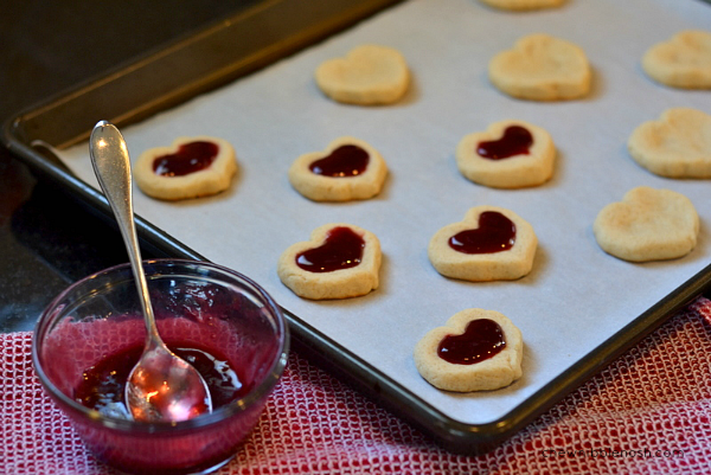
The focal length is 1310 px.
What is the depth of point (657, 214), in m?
0.621
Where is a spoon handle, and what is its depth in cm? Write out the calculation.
Pixel: (120, 201)
Opposite edges: (101, 121), (153, 339)
Apparent size = √((153 - 101)² + (339 - 121)²) = 224 px
True size ≈ 9.2 cm
Depth = focal length · true size / apparent size = 1310 · 9.2 / 224 = 53.8 cm
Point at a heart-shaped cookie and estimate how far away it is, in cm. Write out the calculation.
Pixel: (485, 246)
Opposite edges: (428, 252), (537, 241)
Apparent size = √((537 - 428)² + (252 - 241)²) = 110 px
True size ≈ 5.0 cm
Depth = focal length · true size / apparent size = 1310 · 5.0 / 110 = 59.5 cm
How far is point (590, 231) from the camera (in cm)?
62.1
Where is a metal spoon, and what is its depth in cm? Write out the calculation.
Pixel: (158, 363)
Opposite edges: (101, 121), (174, 419)
Apparent size = √((174 - 101)² + (419 - 121)²) = 307 px
True size ≈ 11.8 cm
Depth = focal length · true size / apparent size = 1310 · 11.8 / 307 = 50.4 cm
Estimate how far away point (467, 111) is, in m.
0.707
